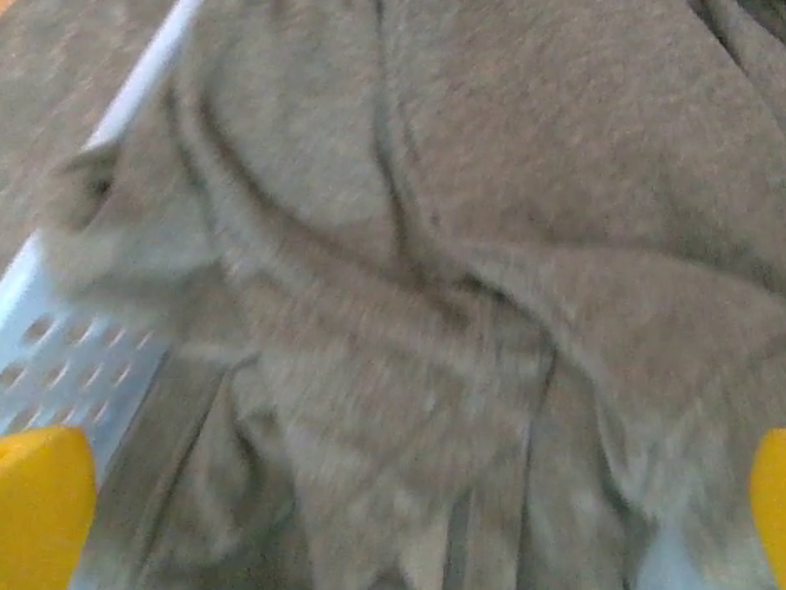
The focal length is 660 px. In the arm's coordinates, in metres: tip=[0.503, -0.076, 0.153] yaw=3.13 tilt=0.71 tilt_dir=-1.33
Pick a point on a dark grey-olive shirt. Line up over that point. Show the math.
Dark grey-olive shirt: at (516, 152)
Where the gripper would land: (494, 415)
Gap right in the picture ≈ 0.009 m
Gap up in the picture ≈ 0.070 m
Picture right, in the arm's axes = (cos(yaw), sin(yaw)) = (cos(3.13), sin(3.13)) = (-1.000, 0.012)
Picture up, in the arm's axes = (-sin(yaw), cos(yaw)) = (-0.012, -1.000)
Move = gap right * picture right + gap up * picture up = 0.009 * (-1.000, 0.012) + 0.070 * (-0.012, -1.000) = (-0.010, -0.070) m
Goal = tip + move = (0.503, -0.076) + (-0.010, -0.070) = (0.493, -0.146) m
Length of the move = sqrt((-0.010)^2 + (-0.070)^2) = 0.071 m
Lined up already (within 0.02 m)? 0.071 >= 0.02, so no
